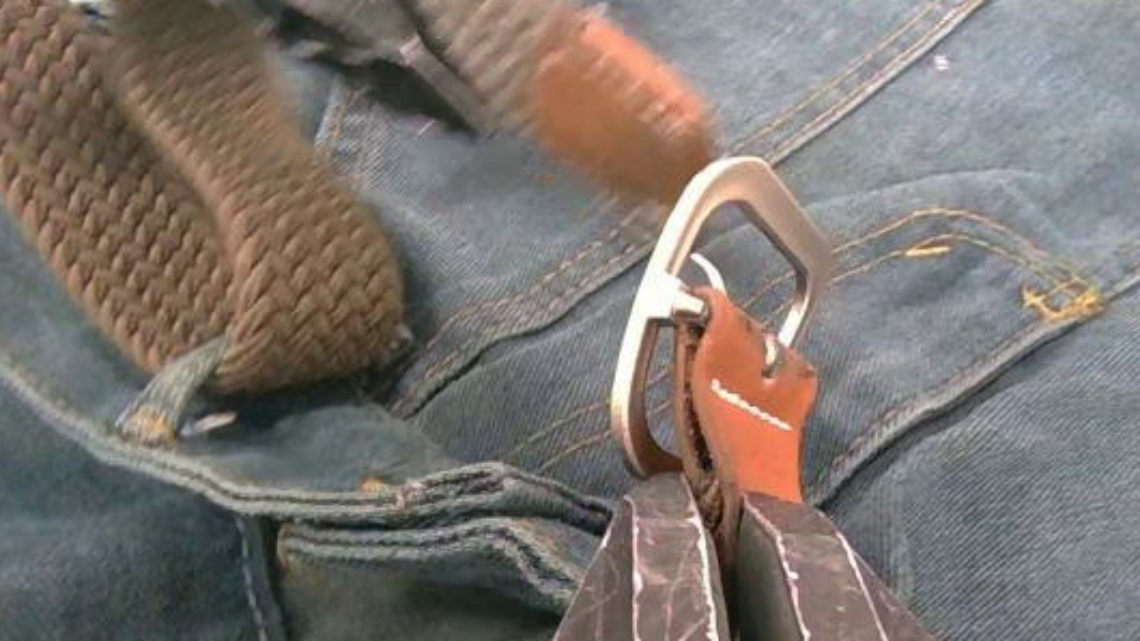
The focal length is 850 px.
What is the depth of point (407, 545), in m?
0.130
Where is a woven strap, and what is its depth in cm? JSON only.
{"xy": [158, 173], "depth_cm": 15.1}
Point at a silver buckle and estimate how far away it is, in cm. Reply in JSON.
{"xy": [736, 179], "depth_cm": 11.2}
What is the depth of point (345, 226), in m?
0.155
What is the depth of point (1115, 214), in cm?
19.1
